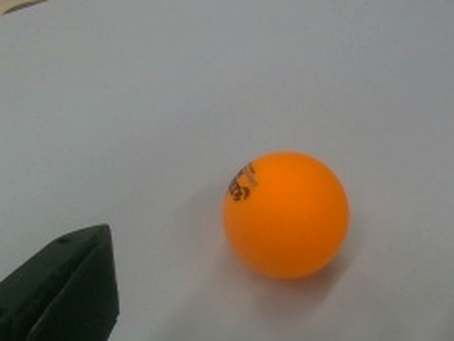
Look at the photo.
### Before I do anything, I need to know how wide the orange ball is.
0.038 m

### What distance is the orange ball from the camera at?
0.118 m

